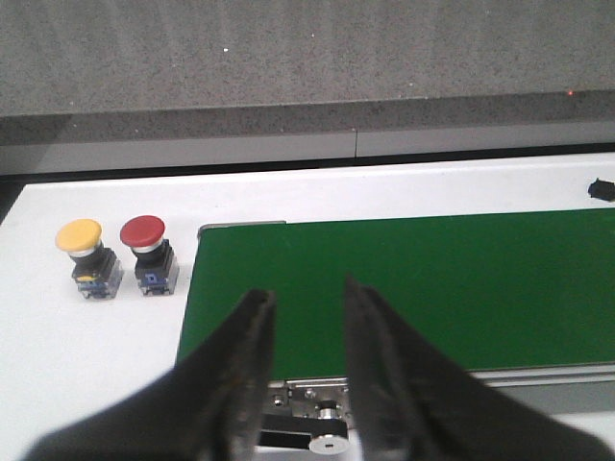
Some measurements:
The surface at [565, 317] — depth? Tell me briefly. Approximately 342 mm.
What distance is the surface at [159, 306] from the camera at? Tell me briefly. 446 mm or so.
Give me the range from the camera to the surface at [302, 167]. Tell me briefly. Roughly 604 mm from the viewpoint.
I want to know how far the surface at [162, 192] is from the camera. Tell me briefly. Estimated at 573 mm.
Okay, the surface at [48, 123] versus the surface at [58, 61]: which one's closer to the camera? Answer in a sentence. The surface at [48, 123] is in front.
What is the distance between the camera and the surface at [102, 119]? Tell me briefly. Roughly 538 mm from the viewpoint.
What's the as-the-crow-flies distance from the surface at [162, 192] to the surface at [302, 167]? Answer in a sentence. My estimate is 175 mm.
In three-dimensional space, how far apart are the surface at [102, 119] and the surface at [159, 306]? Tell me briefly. Around 234 mm.
